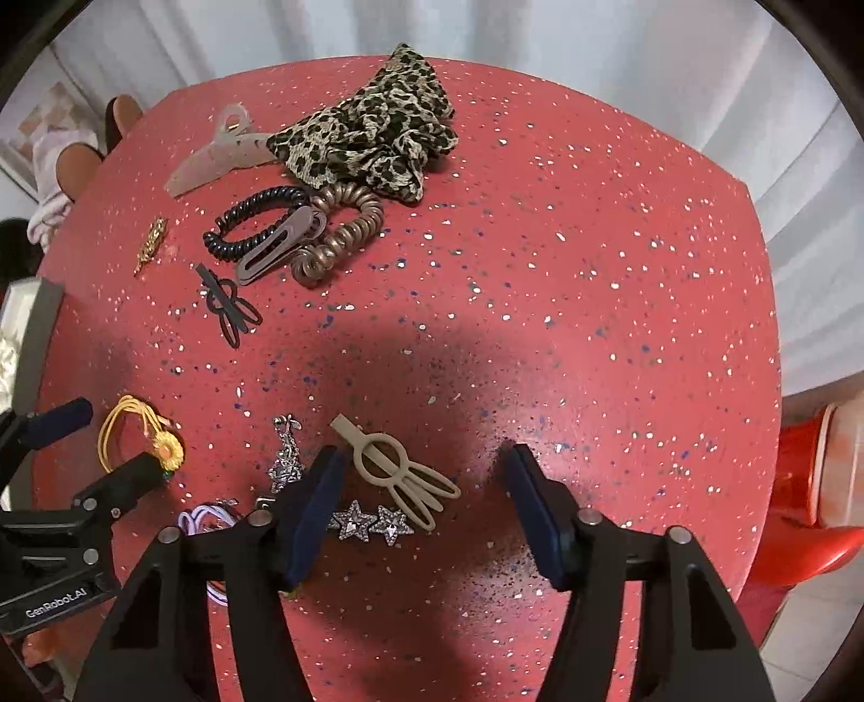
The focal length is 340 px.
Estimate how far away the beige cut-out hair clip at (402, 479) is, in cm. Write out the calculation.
Physical span: about 5.5 cm
Edge pixels: (332, 421), (442, 511)
Span in the image = sqrt((442 - 332)^2 + (511 - 421)^2) = 142 px
Depth = focal length * physical span / span in the image = 340 * 5.5 / 142 = 13.2 cm
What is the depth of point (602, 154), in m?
0.171
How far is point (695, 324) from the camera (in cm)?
14.1
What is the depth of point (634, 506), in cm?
12.0
